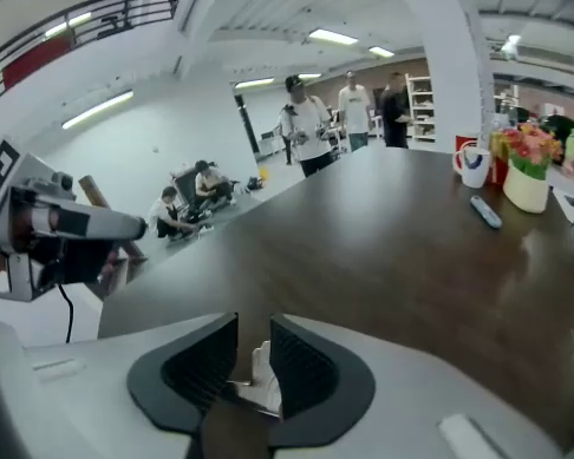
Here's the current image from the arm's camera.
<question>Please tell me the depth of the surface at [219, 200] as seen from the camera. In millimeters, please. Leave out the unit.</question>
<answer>2640</answer>
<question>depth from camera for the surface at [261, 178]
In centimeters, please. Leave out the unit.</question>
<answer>400.9</answer>
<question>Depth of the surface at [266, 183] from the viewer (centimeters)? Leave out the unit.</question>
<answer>388.2</answer>
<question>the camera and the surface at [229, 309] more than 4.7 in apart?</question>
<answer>Yes.</answer>
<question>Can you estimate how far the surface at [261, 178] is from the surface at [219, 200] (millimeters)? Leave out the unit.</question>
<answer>1617</answer>
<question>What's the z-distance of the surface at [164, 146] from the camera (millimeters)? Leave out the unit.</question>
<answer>2513</answer>
